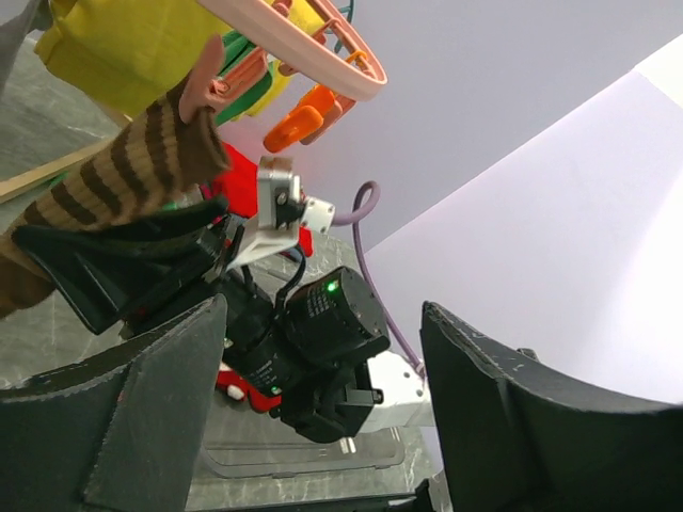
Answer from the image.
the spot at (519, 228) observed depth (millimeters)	1070
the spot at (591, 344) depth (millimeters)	873
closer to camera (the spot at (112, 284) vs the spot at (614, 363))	spot at (112, 284)
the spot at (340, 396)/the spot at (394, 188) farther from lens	spot at (394, 188)
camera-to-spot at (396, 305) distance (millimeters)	1214
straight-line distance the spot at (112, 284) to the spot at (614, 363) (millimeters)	925
